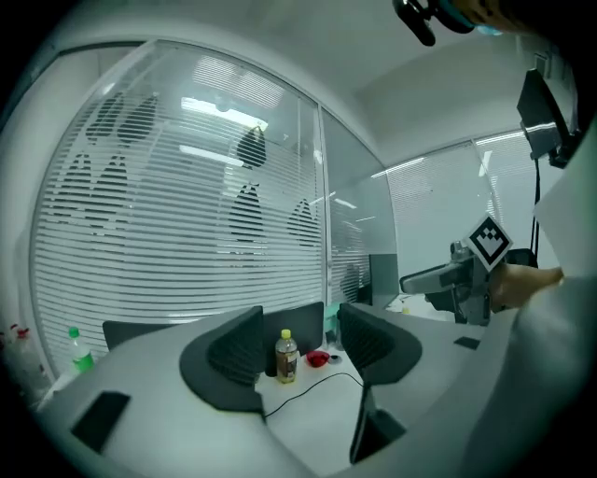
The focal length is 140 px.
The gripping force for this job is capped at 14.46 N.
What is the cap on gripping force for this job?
The gripping force is capped at 14.46 N.

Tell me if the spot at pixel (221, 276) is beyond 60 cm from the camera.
no

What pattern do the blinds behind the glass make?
horizontal stripes

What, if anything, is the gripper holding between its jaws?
nothing, the jaws are open

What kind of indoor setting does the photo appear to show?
an office with glass partitions

